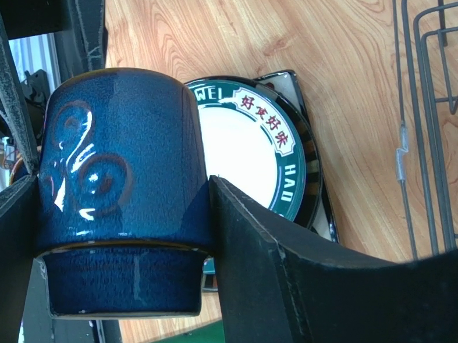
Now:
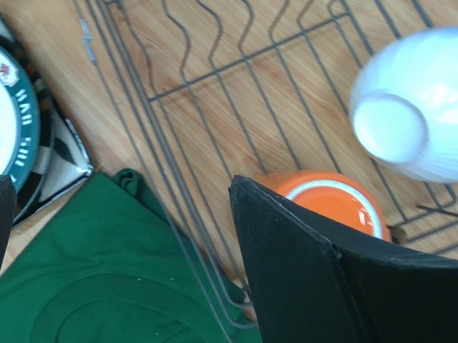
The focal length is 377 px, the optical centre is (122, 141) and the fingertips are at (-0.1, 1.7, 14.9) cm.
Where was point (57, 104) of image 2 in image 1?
[326, 193]
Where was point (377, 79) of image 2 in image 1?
out of view
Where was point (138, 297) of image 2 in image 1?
out of view
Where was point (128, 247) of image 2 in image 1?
out of view
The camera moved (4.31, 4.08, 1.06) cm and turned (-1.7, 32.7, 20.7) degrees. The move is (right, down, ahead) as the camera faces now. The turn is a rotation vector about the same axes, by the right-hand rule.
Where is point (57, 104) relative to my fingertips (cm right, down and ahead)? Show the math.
In image 1: (326, 193)
Lens distortion: small
Without the rotation = (326, 193) rotated by (1.7, -32.7, -20.7) degrees = (100, 146)
Shift in x = 100 - 57 = 43 px
Pixels from centre = 100 - 122 = -22 px
Depth = (focal length * move right - pixels from centre * move ahead) / shift = (377 * 4.31 - (-22) * 1.06) / 43 = (1624.87 - (-23.32)) / 43 = 1648.19 / 43 = 38.3 cm
Right of the camera = (x - centre x) * depth / focal length = (57 - 122) * 38.3 / 377 = -6.6 cm
Down from the camera = (y - centre y) * depth / focal length = (104 - 141) * 38.3 / 377 = -3.8 cm
Offset = (right, down, depth) - fingertips = (-6.6, -3.8, 38.3) - (-0.1, 1.7, 14.9) = (-6.5, -5.5, 23.4) cm
Is that point where the fingertips would close? no
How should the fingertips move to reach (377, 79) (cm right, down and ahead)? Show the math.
In image 1: out of view, so can't triangulate
Depth: about 27.4 cm
Right of the camera: about 18.8 cm
Down from the camera: about -4.6 cm
Offset = (right, down, depth) - fingertips = (18.8, -4.6, 27.4) - (-0.1, 1.7, 14.9) = (18.9, -6.3, 12.5) cm
Is that point where the fingertips would close? no
